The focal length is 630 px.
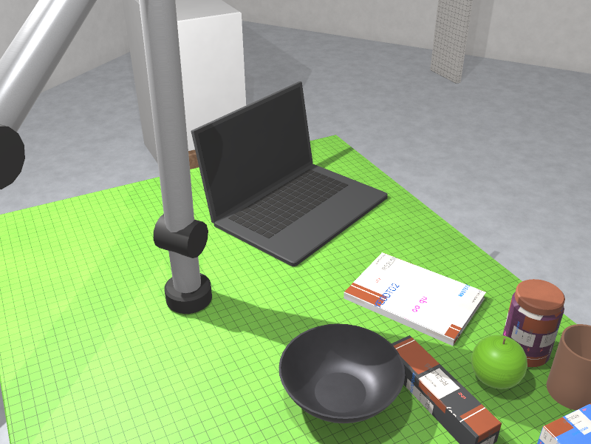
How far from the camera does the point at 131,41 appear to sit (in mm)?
2655

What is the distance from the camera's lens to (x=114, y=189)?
4.606ft

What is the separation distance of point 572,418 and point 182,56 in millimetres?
1893

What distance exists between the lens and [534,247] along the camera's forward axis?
2.300 m

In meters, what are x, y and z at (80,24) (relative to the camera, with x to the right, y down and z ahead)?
(-0.225, -0.207, 0.659)

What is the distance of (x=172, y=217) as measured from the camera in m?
0.973

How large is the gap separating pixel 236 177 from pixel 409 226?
36.6 cm

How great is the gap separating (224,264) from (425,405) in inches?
18.17

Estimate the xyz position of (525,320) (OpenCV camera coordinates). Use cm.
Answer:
(33.3, 14.2, 91.2)

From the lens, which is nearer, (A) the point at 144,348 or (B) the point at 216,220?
(A) the point at 144,348

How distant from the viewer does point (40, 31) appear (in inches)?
24.45

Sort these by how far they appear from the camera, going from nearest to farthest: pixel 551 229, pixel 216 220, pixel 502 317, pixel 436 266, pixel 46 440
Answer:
pixel 46 440 < pixel 502 317 < pixel 436 266 < pixel 216 220 < pixel 551 229

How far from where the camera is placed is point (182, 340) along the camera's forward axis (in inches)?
39.86

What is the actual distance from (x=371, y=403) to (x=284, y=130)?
675 millimetres

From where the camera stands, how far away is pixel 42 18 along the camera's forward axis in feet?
2.055

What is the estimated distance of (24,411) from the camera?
89.5 cm

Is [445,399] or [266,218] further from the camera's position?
[266,218]

